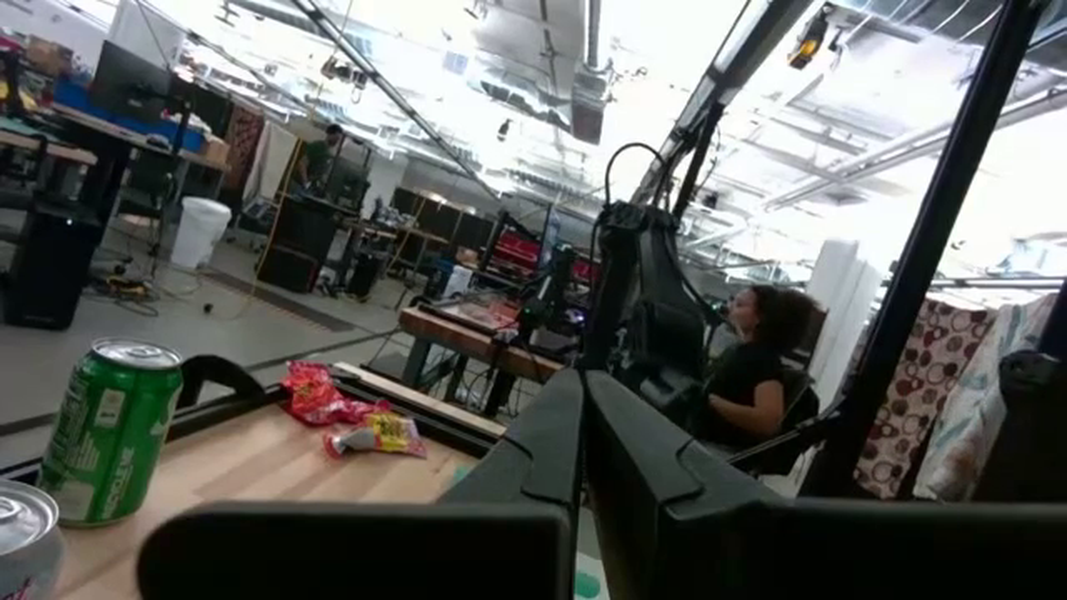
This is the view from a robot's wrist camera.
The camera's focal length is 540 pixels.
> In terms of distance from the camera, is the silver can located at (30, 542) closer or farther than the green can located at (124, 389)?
closer
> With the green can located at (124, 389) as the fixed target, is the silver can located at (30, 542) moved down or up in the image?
up
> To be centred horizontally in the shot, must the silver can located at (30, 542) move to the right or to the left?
right
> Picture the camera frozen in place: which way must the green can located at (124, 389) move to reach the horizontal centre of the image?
right
